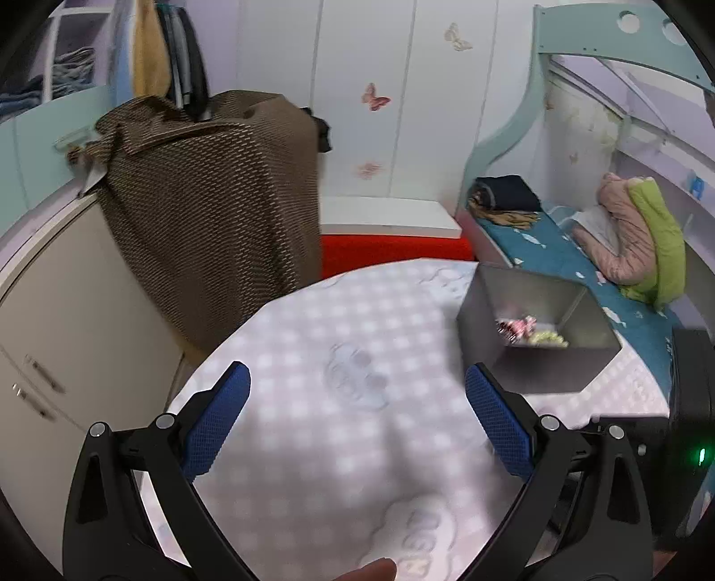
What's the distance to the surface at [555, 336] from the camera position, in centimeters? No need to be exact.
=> approx. 25 cm
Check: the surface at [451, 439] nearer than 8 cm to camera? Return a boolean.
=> false
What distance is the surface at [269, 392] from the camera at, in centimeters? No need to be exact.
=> approx. 19 cm
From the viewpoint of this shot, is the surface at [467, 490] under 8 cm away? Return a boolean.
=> false
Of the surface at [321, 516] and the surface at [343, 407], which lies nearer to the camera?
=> the surface at [321, 516]
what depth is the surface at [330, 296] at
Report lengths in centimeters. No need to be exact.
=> approx. 28 cm
